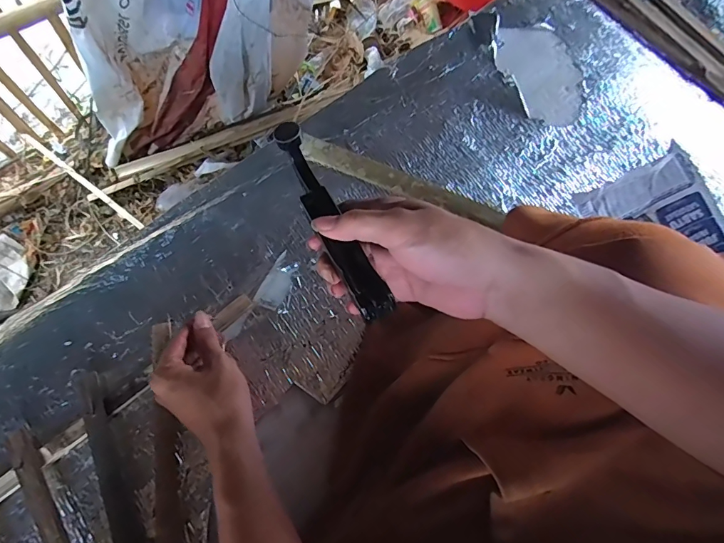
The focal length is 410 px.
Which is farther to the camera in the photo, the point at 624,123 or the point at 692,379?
the point at 624,123

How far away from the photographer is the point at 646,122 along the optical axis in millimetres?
562

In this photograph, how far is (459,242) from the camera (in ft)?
0.81

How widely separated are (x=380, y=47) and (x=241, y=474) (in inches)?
48.76

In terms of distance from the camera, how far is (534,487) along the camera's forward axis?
275 millimetres

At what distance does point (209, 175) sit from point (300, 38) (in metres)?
0.42

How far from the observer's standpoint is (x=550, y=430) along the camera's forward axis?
0.30m

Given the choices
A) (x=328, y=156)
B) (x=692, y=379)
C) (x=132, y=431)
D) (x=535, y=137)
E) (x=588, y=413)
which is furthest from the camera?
(x=535, y=137)

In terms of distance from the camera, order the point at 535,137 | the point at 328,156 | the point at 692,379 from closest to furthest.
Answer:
the point at 692,379 → the point at 328,156 → the point at 535,137

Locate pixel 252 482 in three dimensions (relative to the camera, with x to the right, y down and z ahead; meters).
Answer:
(-0.084, 0.159, 0.305)

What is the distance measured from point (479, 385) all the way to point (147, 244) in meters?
0.38

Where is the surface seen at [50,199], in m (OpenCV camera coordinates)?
(-0.876, -0.201, 1.076)

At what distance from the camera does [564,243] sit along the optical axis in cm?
34.8

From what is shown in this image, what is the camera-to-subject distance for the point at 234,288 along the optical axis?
443 mm

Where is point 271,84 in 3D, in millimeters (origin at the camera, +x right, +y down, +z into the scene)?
(-245, -500, 1082)

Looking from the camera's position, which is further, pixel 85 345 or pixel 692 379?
pixel 85 345

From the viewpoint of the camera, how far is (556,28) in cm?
59.5

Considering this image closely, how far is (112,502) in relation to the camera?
14.43 inches

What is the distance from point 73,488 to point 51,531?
0.04 metres

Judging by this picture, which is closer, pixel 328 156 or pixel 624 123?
pixel 328 156

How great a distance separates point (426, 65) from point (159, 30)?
619 mm

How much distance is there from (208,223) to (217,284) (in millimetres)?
75

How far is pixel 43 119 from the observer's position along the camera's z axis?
106.1 cm
